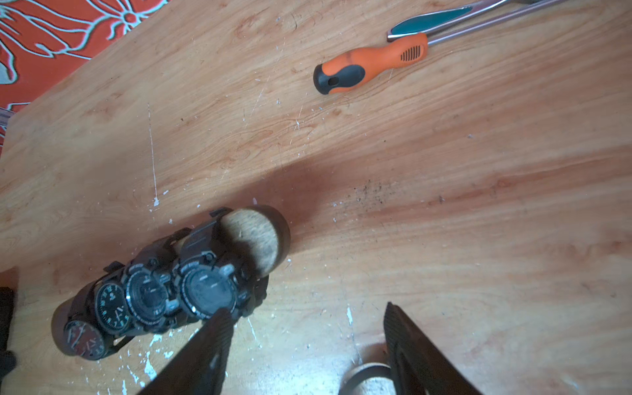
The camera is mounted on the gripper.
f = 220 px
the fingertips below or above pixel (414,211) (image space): below
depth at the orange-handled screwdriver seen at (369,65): 8.5 in
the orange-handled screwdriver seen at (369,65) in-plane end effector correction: 2.2 in right; 3.7 in up
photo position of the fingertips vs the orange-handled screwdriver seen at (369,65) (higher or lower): lower
